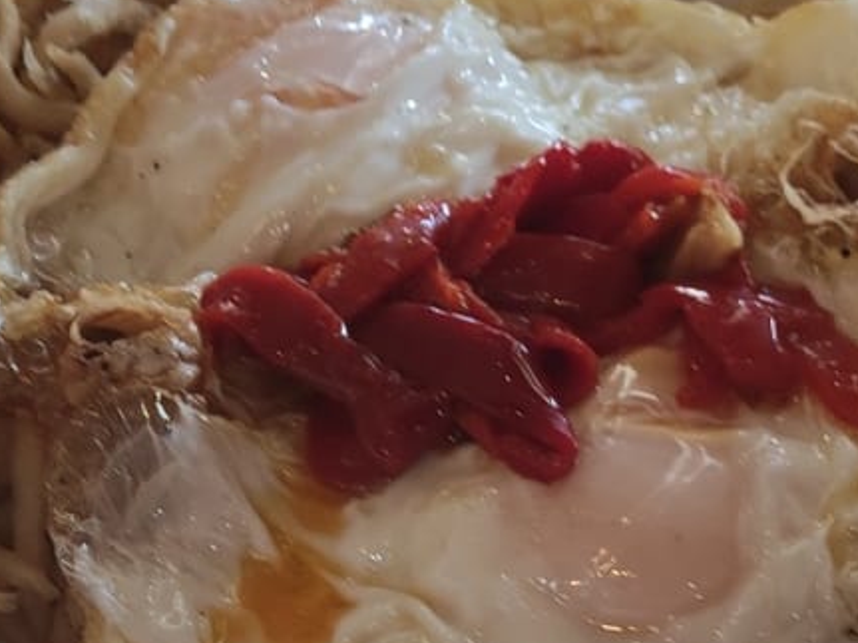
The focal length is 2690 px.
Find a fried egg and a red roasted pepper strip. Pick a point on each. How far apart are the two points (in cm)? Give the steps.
Fried egg: at (661, 532), depth ≈ 33.7 cm
Red roasted pepper strip: at (528, 321), depth ≈ 35.1 cm
Offset in the image plane ≈ 3.3 cm
Depth offset = 35.1 - 33.7 = 1.4 cm
Total distance = √(offset in the image plane² + depth offset²) = √(3.3² + 1.4²) = 3.6 cm
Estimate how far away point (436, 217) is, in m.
0.355
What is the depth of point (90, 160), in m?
0.372
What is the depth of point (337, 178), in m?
0.362
